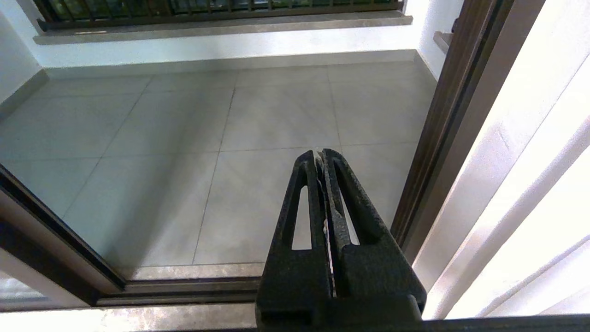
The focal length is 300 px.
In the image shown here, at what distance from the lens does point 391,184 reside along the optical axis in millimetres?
1260

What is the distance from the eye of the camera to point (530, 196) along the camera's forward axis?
0.311 meters

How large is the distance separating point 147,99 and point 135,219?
0.844m

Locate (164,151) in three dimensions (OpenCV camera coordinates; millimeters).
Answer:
(-644, -84, 1457)

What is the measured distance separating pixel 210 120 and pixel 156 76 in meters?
0.624

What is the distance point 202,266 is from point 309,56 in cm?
148.0

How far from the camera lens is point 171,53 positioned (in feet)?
6.618

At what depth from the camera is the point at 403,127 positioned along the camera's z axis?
1.478 m

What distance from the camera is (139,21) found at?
197.0 cm

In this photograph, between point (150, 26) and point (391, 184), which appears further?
point (150, 26)

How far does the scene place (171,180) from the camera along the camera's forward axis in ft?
4.383

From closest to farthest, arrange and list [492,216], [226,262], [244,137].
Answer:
[492,216] < [226,262] < [244,137]

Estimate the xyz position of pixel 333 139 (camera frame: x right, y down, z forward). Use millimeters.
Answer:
(189, -137, 1450)

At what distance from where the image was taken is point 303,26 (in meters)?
1.902

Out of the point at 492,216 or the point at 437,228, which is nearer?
the point at 492,216

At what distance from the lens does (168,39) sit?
1.953 meters

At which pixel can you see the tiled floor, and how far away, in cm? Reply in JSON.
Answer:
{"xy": [175, 138], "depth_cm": 151.9}

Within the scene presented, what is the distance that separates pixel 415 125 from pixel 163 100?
55.82 inches
